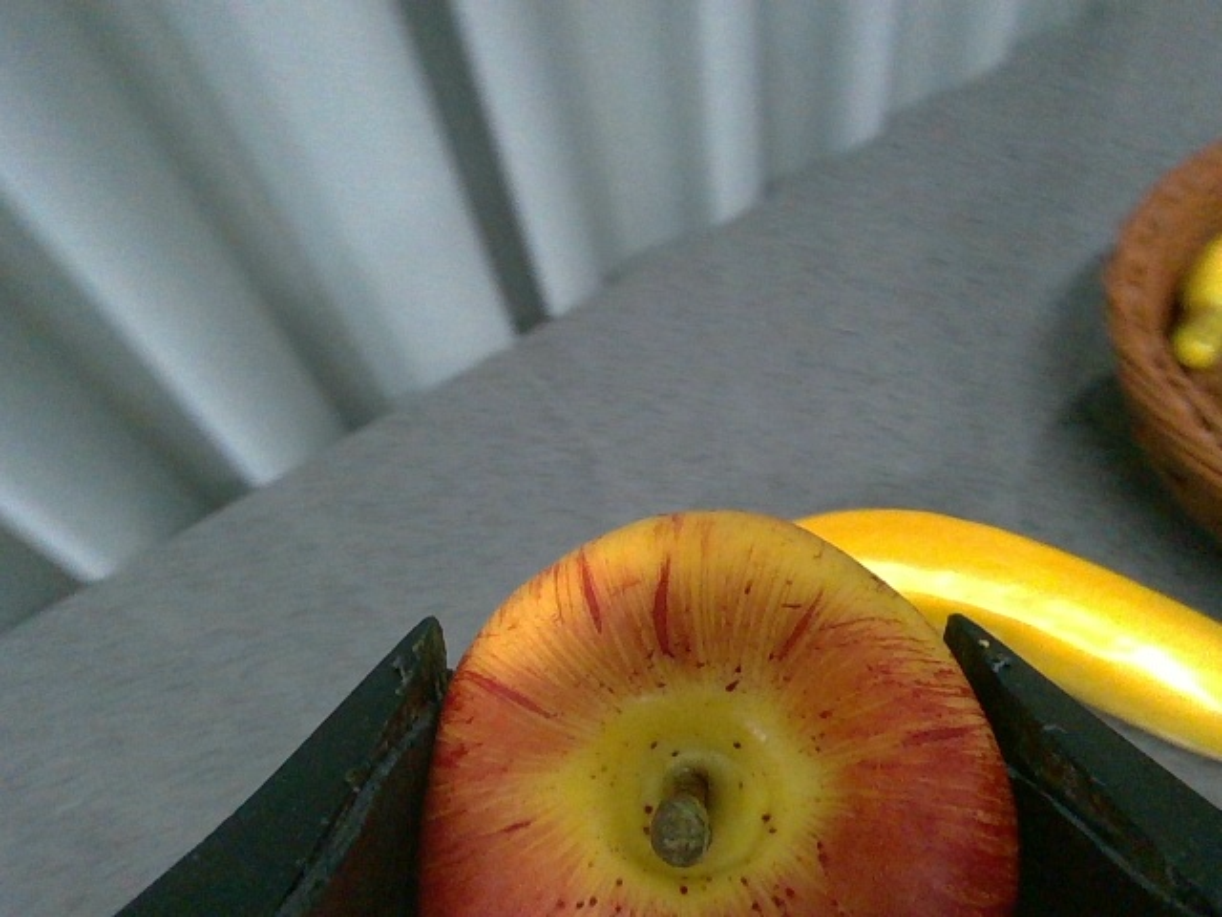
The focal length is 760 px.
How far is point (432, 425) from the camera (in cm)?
37.2
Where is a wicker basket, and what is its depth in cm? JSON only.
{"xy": [1173, 400], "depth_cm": 22.9}
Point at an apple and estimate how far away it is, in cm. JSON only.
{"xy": [707, 721], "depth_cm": 7.9}
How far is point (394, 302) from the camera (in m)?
0.374
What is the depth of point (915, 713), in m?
0.076
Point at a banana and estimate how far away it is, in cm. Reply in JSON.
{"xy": [1131, 650], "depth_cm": 21.5}
